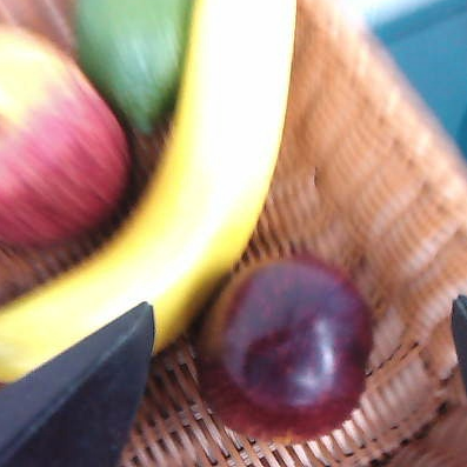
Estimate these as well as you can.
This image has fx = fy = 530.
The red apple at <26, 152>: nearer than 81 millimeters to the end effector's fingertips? No
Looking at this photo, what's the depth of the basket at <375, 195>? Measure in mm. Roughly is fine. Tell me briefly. Somewhere near 220 millimeters.
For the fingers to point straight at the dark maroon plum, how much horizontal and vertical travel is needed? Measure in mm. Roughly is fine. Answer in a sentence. Shift it 7 millimeters left and 31 millimeters down.
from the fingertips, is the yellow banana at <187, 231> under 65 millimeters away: No
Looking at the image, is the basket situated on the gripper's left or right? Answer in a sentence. I'm going with right.
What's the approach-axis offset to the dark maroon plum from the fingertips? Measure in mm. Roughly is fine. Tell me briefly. 30 millimeters along the approach axis.
